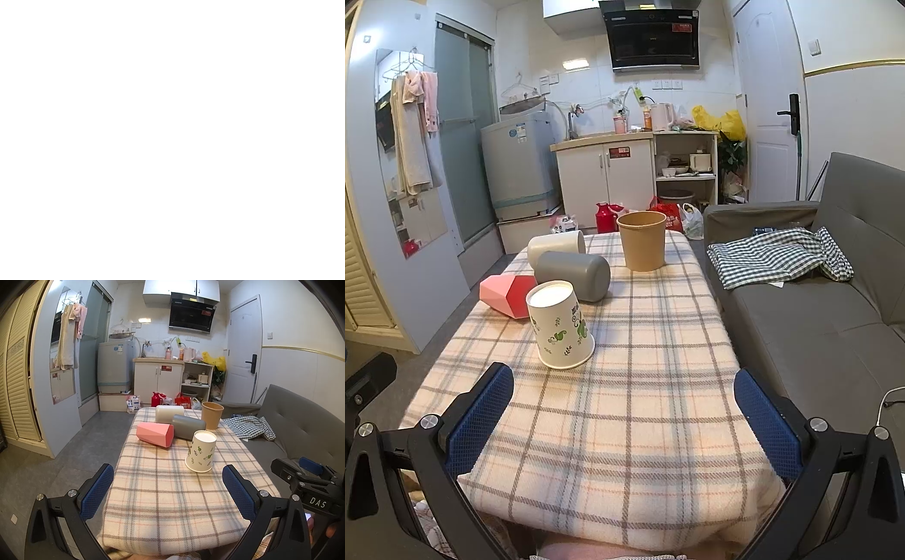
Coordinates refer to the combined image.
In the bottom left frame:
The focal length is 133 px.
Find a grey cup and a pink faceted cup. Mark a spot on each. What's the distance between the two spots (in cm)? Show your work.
Grey cup: at (188, 426), depth: about 39.3 cm
Pink faceted cup: at (155, 434), depth: about 35.0 cm
Gap in the image plane: about 9.5 cm
Depth gap = 39.3 - 35.0 = 4.3 cm
Total distance = sqrt(gap in the image plane^2 + depth gap^2) = sqrt(9.5^2 + 4.3^2) = 10.4 cm
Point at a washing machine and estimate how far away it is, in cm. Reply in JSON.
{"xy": [114, 366], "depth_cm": 165.0}
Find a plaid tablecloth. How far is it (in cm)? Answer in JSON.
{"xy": [172, 486], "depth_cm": 25.7}
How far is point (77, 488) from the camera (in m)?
0.69
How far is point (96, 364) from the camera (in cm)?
166.5
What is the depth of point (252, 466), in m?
0.31
